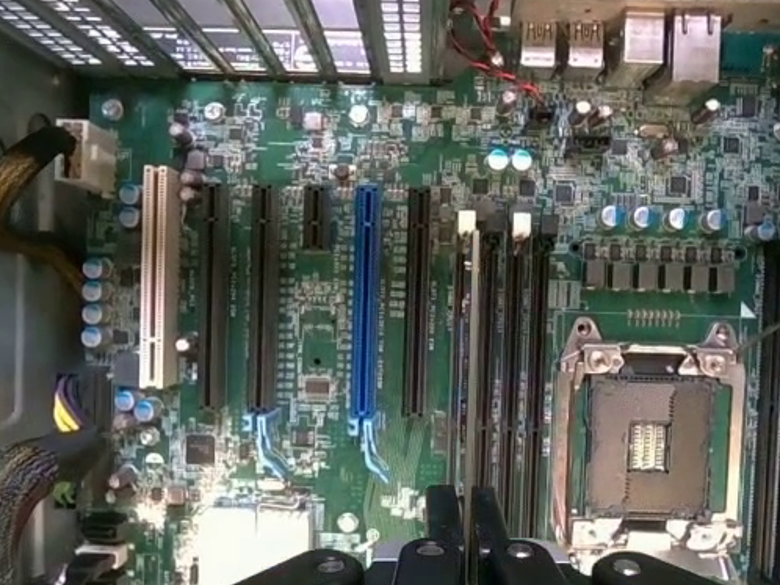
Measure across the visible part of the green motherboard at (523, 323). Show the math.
Physical size ~ 27.5 cm
Edge pixels: (90, 354), (767, 306)
Size in pixels = sqrt((767 - 90)**2 + (354 - 306)**2) = 679 px
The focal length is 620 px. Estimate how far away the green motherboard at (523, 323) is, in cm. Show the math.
Distance = focal length * physical size / size in pixels = 620 * 27.5 / 679 = 25.1 cm
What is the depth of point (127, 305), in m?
0.249
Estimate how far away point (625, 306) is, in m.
0.248
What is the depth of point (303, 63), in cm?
24.3
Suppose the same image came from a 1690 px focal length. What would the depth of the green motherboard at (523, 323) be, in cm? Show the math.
Distance = focal length * physical size / size in pixels = 1690 * 27.5 / 679 = 68.4 cm
